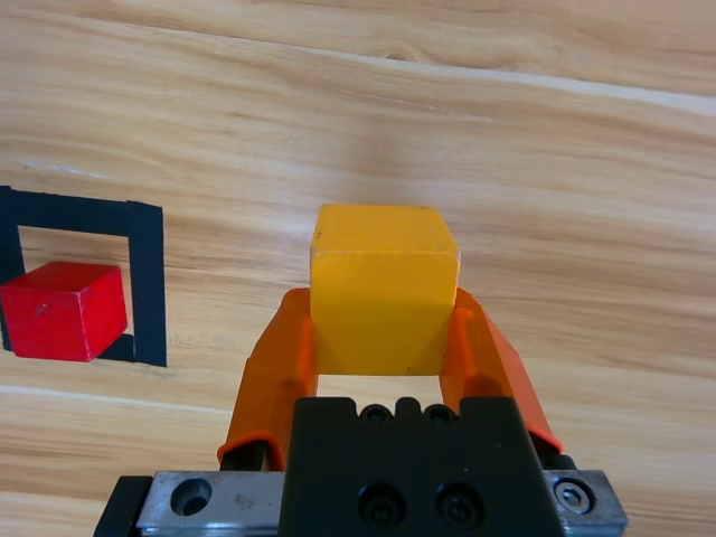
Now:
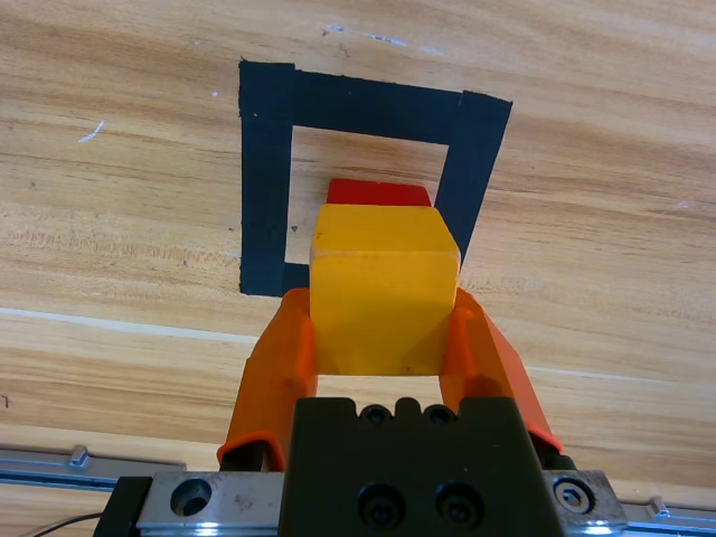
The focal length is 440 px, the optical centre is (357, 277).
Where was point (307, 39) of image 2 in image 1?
[15, 171]
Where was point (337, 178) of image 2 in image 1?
[57, 261]
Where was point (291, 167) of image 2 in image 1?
[23, 254]
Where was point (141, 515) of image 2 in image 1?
on the gripper
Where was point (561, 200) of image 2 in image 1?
[222, 274]
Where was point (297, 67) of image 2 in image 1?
[12, 188]
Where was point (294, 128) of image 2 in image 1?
[19, 227]
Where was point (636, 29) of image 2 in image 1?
[227, 159]
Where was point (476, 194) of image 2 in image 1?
[158, 271]
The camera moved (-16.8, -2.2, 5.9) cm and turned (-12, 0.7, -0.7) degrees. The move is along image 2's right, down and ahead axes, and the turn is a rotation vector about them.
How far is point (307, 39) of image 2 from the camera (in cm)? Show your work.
Match in image 1: (15, 171)
Lens distortion: small
Without the rotation = (15, 171) rotated by (12, -0.7, 0.7) degrees = (-19, 60)
Disparity in x = -19 - 307 = -326 px
Pixels from centre = -19 - 357 = -376 px
Depth = (focal length × move right - pixels from centre × move ahead) / disparity = (440 × (-16.8) - (-376) × 5.9) / (-326) = (-7392 - (-2218.4)) / (-326) = -5173.6 / (-326) = 15.9 cm
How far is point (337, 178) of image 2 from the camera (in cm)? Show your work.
Match in image 1: (57, 261)
Lens distortion: small
Without the rotation = (57, 261) rotated by (12, -0.7, 0.7) degrees = (40, 162)
Disparity in x = 40 - 337 = -297 px
Pixels from centre = 40 - 357 = -317 px
Depth = (focal length × move right - pixels from centre × move ahead) / disparity = (440 × (-16.8) - (-317) × 5.9) / (-297) = (-7392 - (-1870.3)) / (-297) = -5521.7 / (-297) = 18.6 cm
